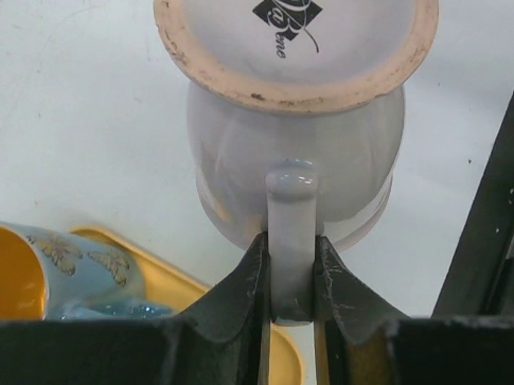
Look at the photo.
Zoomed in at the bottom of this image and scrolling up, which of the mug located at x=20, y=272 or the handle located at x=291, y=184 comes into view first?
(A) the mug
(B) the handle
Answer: A
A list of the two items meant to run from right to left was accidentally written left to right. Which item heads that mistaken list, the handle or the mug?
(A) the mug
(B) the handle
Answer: A
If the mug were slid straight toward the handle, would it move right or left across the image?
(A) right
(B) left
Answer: A
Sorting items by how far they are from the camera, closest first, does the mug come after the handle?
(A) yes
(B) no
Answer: A
